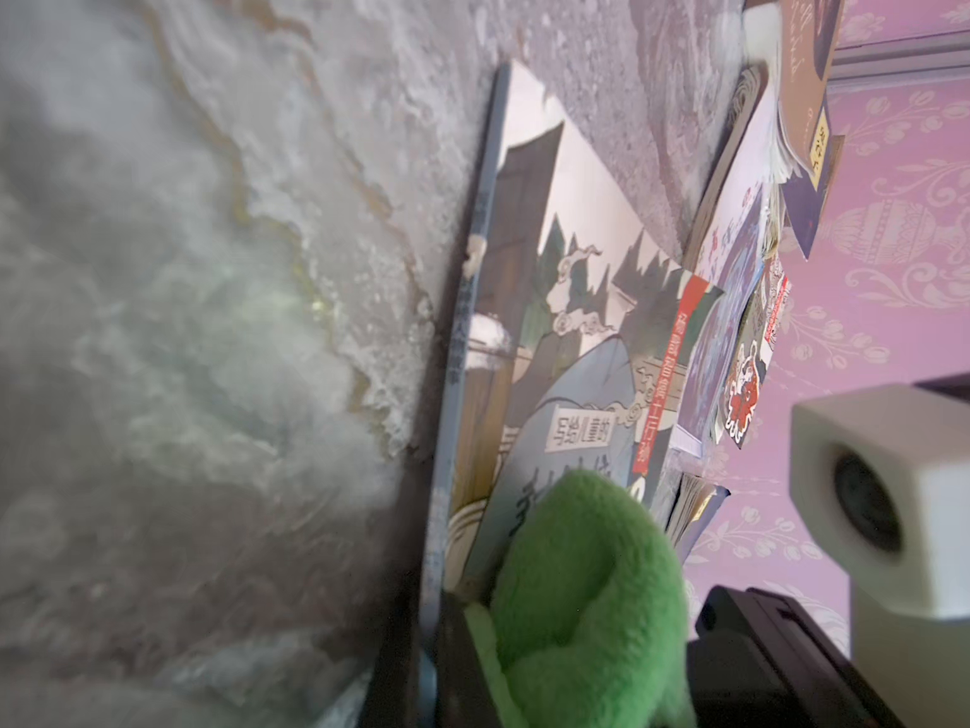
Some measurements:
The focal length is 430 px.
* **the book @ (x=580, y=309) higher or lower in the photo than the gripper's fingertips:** higher
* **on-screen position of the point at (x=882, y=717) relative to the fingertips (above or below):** below
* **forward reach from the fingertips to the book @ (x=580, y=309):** 60 millimetres
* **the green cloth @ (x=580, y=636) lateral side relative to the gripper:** right
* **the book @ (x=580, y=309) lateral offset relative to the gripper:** 45 millimetres right
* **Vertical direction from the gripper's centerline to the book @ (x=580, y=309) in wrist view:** up
